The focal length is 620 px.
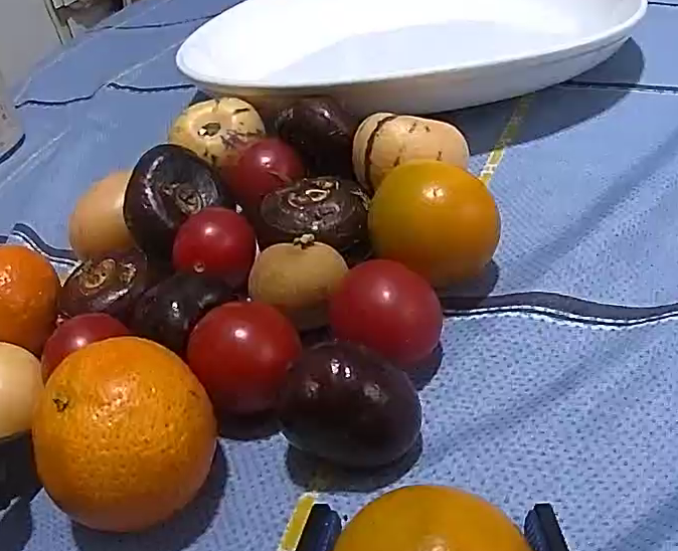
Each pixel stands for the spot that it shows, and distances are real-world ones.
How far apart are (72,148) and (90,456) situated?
0.286 metres

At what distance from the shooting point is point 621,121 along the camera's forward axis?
241 millimetres

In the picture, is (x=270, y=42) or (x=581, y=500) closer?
(x=581, y=500)

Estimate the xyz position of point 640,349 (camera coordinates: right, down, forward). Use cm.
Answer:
(7.8, 1.8, 14.8)

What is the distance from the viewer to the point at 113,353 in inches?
5.43

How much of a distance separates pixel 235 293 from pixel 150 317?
1.22 inches

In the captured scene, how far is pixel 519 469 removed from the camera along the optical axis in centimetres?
13.0

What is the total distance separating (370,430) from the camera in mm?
129

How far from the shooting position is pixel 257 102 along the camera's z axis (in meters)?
0.252

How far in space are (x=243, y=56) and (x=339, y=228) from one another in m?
0.221

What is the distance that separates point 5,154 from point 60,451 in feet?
1.200

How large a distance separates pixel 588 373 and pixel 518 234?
0.064m

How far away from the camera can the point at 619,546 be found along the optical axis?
10.8 centimetres

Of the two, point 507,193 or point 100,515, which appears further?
point 507,193

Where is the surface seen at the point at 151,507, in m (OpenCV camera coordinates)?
(-0.043, 0.049, 0.125)

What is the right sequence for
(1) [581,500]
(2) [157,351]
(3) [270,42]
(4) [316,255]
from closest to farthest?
1. (1) [581,500]
2. (2) [157,351]
3. (4) [316,255]
4. (3) [270,42]

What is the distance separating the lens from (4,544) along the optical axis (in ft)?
0.486

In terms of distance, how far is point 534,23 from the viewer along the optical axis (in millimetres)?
334

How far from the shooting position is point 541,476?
0.127 m

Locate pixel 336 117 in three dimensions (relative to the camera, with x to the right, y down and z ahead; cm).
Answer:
(-0.2, -5.8, 22.3)

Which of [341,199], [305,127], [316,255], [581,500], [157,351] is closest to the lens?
[581,500]

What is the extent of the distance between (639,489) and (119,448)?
113 millimetres

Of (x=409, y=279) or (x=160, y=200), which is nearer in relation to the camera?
(x=409, y=279)
